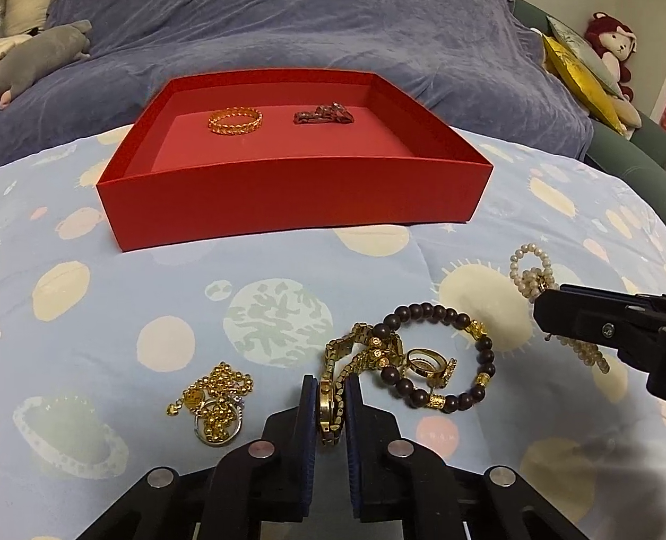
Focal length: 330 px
Question: I need to know: is the red box seen at (289, 202) over 0.3 m from the camera? Return a boolean.
Answer: False

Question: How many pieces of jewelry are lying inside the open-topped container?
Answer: There are two pieces of jewelry inside it.

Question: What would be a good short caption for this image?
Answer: Sorting jewelry with grippers

Question: Would the spot at (335, 258) be more than 0.4 m from the camera in this shot? Return a boolean.
Answer: False

Question: What's the front-to-back distance from the spot at (166, 398) to the spot at (351, 337), relative to the camera (meters)?
Answer: 0.029 m

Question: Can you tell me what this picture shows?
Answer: A gripper holds a gold-colored watch or bracelet over a planet-patterned cloth, with other jewelry around it, a red box behind, and part of another black gripper at the right.

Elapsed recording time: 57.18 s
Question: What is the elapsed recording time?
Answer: 57.18 s

